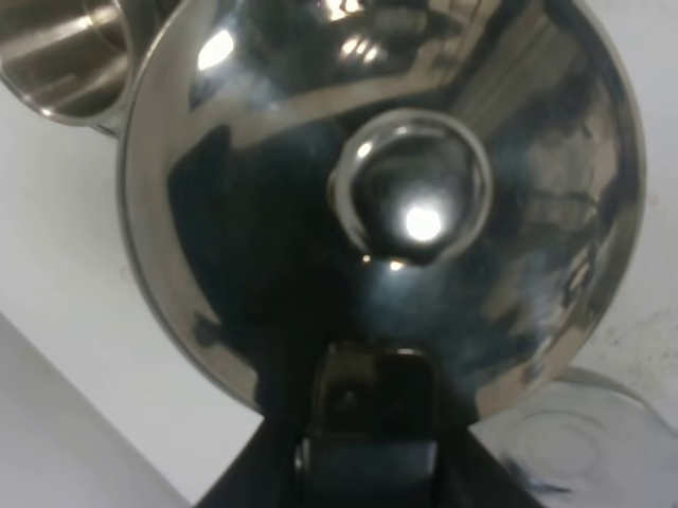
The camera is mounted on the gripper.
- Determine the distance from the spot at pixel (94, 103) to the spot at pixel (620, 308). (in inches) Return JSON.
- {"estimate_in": 7.4}
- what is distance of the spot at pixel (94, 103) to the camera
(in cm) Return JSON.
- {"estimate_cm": 20.6}
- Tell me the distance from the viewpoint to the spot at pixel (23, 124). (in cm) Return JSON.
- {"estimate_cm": 27.7}
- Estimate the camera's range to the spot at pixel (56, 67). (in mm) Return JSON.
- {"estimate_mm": 206}
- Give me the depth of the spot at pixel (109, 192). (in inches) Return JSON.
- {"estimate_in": 10.9}
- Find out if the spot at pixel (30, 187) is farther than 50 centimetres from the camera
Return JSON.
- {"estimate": false}
